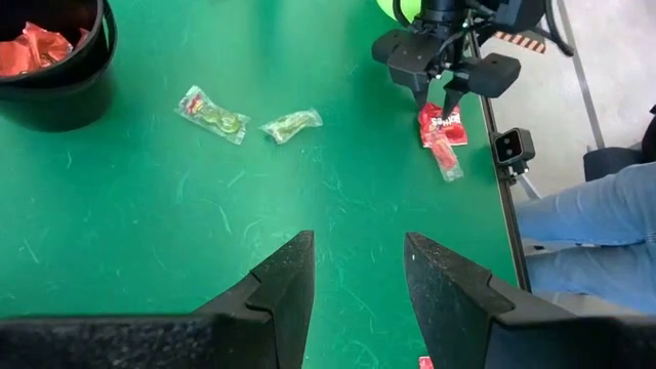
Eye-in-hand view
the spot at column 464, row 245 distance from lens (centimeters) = 45
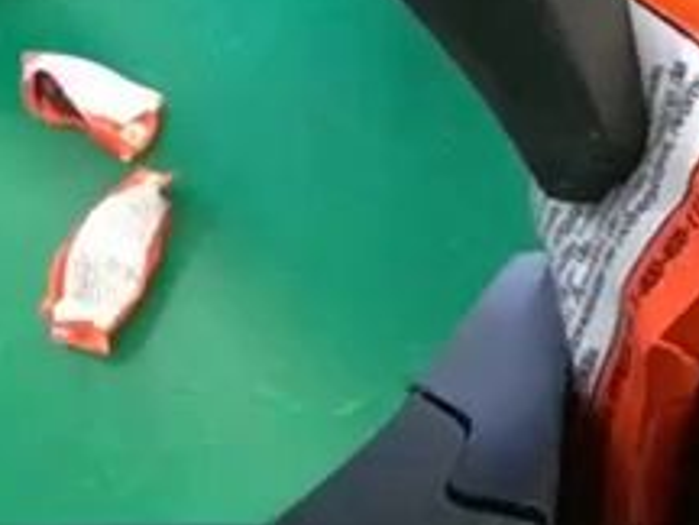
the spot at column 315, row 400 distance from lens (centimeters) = 41
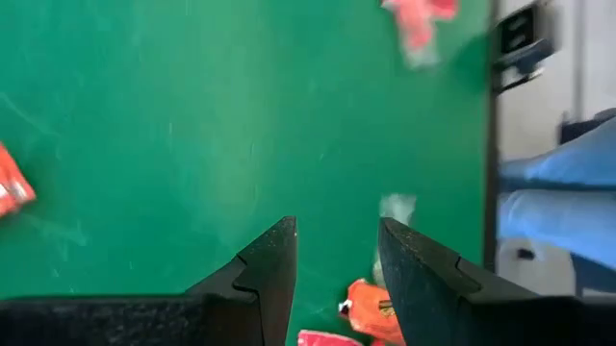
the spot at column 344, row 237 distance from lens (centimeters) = 24
